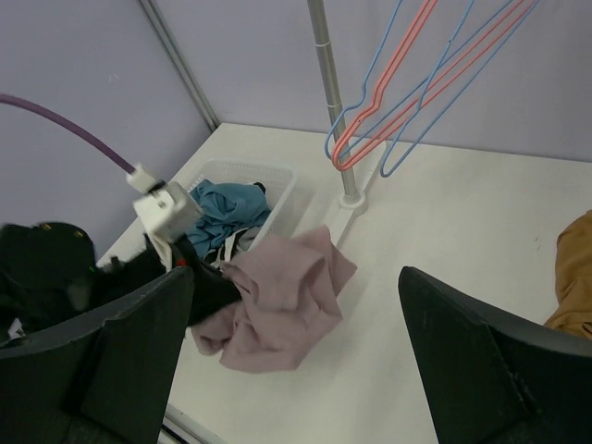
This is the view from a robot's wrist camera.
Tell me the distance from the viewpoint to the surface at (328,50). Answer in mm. 498 mm
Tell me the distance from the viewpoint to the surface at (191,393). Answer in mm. 602 mm
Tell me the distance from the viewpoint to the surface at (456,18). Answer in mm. 590 mm
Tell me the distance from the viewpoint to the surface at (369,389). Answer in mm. 531 mm
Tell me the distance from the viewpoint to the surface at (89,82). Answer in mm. 810 mm
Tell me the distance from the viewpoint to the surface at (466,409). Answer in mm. 90 mm
